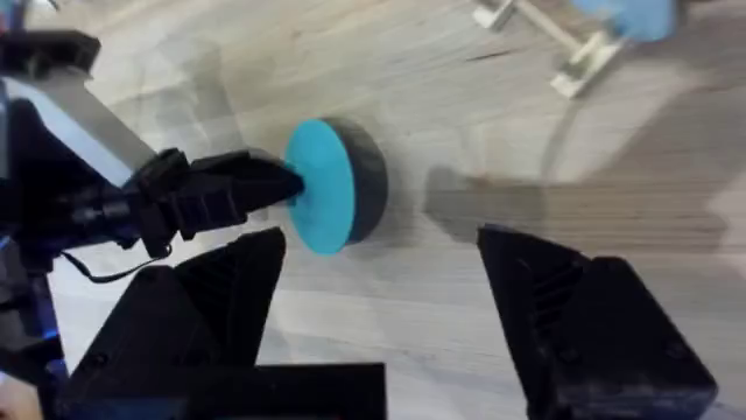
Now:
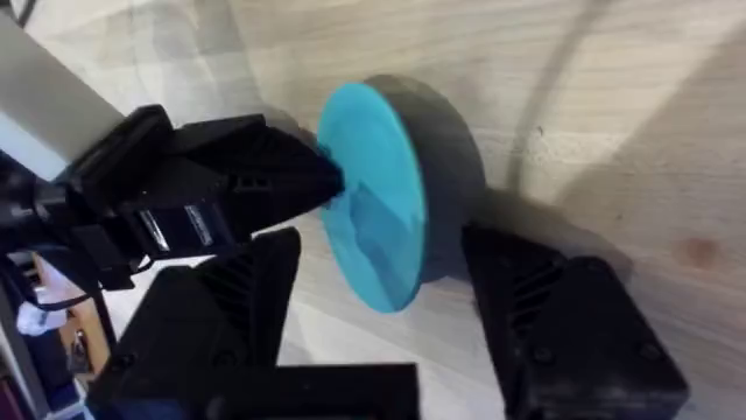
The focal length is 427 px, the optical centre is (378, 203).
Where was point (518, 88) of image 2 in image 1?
[397, 113]
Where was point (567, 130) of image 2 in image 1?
[422, 130]
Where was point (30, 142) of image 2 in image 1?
[113, 160]
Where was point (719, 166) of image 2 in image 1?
[485, 135]
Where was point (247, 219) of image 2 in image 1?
[248, 202]
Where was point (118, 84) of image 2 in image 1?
hidden
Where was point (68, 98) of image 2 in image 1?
[128, 139]
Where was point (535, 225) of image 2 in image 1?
[416, 185]
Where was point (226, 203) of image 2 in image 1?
[237, 190]
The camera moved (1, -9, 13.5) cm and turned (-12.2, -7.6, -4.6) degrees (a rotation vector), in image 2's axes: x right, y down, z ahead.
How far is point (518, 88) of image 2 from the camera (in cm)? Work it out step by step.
Match in image 1: (397, 113)
Lens distortion: small
Without the rotation = (397, 113) rotated by (12.2, 7.6, 4.6) degrees = (470, 14)
Parallax in y = 14 - 88 = -74 px
Pixels from centre = 14 - 203 = -189 px
Depth = (focal length · move down - pixels from centre · move ahead) / parallax = (427 · (-9) - (-189) · 13.5) / (-74) = (-3843 - (-2551.5)) / (-74) = -1291.5 / (-74) = 17.5 cm
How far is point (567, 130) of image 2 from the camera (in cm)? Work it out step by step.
Match in image 1: (422, 130)
Lens distortion: small
Without the rotation = (422, 130) rotated by (12.2, 7.6, 4.6) degrees = (495, 35)
Parallax in y = 35 - 130 = -95 px
Pixels from centre = 35 - 203 = -168 px
Depth = (focal length · move down - pixels from centre · move ahead) / parallax = (427 · (-9) - (-168) · 13.5) / (-95) = (-3843 - (-2268)) / (-95) = -1575 / (-95) = 16.6 cm
